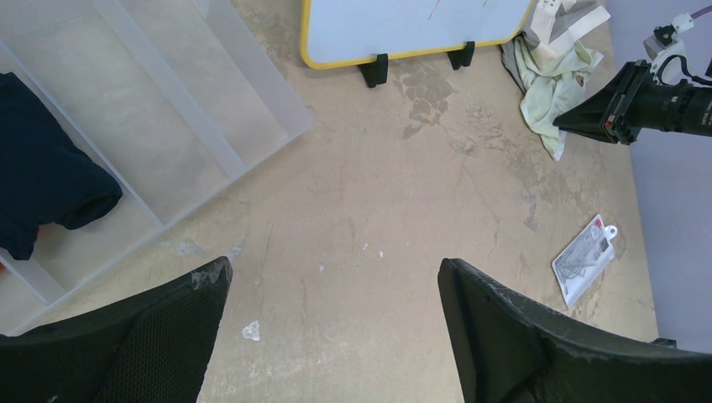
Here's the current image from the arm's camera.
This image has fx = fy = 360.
How far back from the lens is the point at (416, 254), in meters?
Answer: 0.41 meters
Guess how far the point at (664, 264) is from the lens. (Unit: meters)
Answer: 0.70 meters
The point at (654, 272): how much farther than the point at (250, 251), in meters?
Answer: 0.39 meters
I'd like the distance from the camera to the point at (196, 125). (Unit: meters)
Answer: 0.31 meters
Given the point at (162, 241) and the point at (566, 368), return the one closer to the camera.
Answer: the point at (566, 368)
I'd like to know the distance between the point at (566, 368) and the point at (250, 251). (Unit: meters)
Answer: 0.29 meters
